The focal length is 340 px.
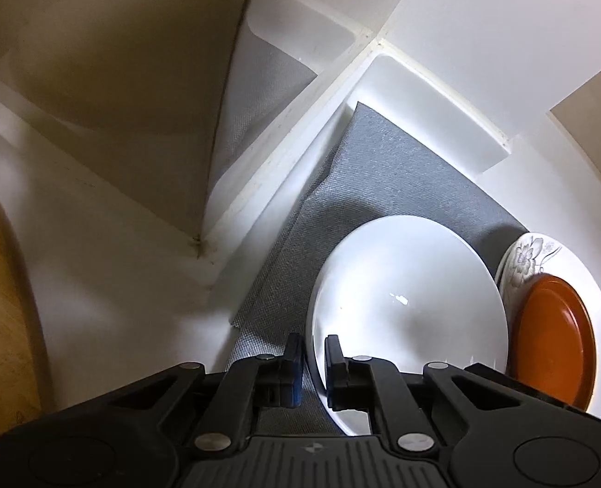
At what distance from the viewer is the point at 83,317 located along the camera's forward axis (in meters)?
0.159

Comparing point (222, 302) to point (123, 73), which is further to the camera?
point (222, 302)

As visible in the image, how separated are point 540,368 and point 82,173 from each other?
37.4 centimetres

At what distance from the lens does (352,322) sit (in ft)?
0.575

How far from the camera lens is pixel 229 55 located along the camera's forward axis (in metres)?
0.069

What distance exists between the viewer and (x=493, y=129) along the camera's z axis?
0.264 m

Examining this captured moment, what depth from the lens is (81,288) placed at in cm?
16.4

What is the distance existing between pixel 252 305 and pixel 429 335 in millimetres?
104

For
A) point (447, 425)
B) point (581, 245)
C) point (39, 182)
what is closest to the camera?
point (447, 425)

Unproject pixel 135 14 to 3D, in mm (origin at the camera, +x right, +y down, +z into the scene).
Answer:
(-42, -59, 66)

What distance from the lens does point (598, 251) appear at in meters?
0.367

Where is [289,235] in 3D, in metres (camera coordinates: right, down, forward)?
(-0.007, -0.005, 0.209)

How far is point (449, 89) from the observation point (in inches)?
10.16

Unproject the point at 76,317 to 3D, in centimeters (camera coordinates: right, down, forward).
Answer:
(-12.4, 3.8, 15.8)

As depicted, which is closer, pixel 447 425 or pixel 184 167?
pixel 447 425

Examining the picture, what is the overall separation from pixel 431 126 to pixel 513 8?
134mm

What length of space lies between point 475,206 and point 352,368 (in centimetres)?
22.6

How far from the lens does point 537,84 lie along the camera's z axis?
0.692 feet

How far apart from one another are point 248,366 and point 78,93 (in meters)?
0.124

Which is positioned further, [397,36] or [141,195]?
[397,36]

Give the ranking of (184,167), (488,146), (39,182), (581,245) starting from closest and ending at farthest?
(184,167)
(39,182)
(488,146)
(581,245)

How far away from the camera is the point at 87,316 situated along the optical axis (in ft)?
0.526

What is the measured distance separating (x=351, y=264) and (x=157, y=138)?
10.6cm
